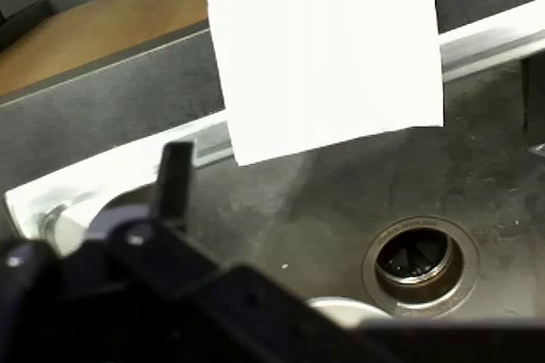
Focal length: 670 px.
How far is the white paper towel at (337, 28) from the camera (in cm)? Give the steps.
True size ≈ 14.2 cm
Edge pixels: (215, 51), (434, 10)
Size in the image = √((434 - 215)² + (51 - 10)²) = 223 px
Distance = focal length · true size / size in the image = 670 · 14.2 / 223 = 42.7 cm
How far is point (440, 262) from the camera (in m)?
0.68
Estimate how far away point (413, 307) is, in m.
0.67
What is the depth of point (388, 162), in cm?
61.0
